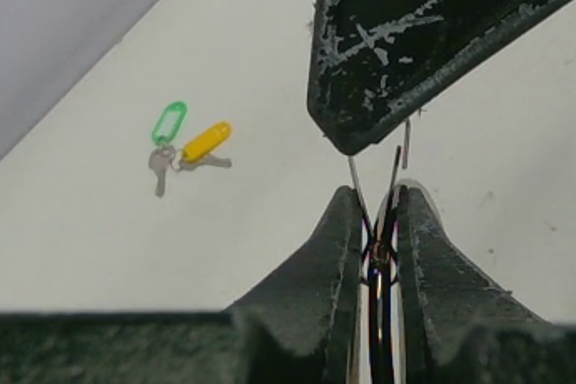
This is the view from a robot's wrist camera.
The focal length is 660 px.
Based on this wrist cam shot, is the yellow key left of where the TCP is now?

yes

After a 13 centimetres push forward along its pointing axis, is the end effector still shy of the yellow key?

yes

